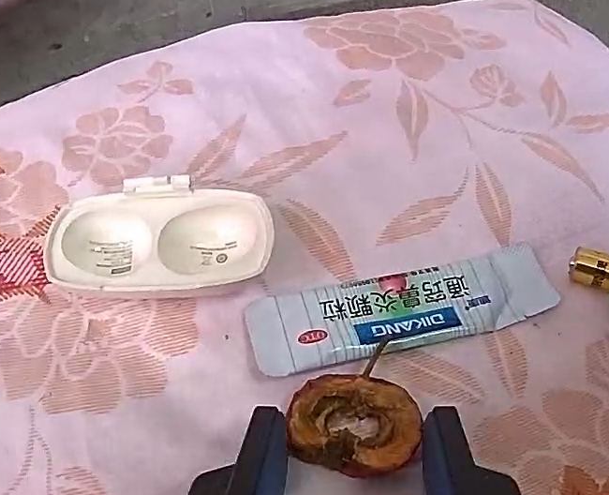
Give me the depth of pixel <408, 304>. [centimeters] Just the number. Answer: 14.2
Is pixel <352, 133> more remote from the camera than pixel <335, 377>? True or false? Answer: True.
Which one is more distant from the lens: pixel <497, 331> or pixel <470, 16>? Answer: pixel <470, 16>
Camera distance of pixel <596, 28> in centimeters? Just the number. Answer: 113.7
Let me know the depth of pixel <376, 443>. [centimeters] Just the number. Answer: 11.2
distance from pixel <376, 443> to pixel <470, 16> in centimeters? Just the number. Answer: 18.8
